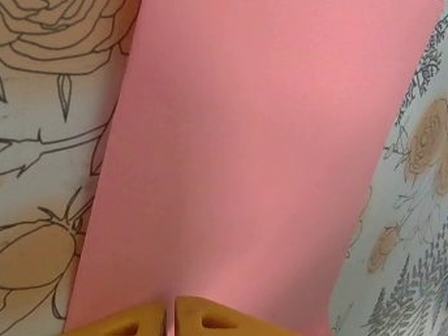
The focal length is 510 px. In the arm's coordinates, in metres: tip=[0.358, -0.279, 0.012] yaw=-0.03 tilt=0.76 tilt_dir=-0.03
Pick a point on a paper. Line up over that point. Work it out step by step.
Paper: pixel (262, 133)
Going straight down, the gripper lands at: (162, 318)
Gap right in the picture ≈ 0.019 m
Gap up in the picture ≈ 0.033 m
Picture right, in the arm's axes = (cos(yaw), sin(yaw)) = (cos(-0.03), sin(-0.03)) = (1.000, -0.030)
Picture up, in the arm's axes = (-sin(yaw), cos(yaw)) = (0.030, 1.000)
Move = gap right · picture right + gap up · picture up = 0.019 · (1.000, -0.030) + 0.033 · (0.030, 1.000) = (0.020, 0.032) m
New position = tip + move = (0.358, -0.279) + (0.020, 0.032) = (0.378, -0.247) m
Distance to move = √(0.020² + 0.032²) = 0.038 m
Lined up to begin with (within 0.02 m)? 0.038 ≥ 0.02, so no
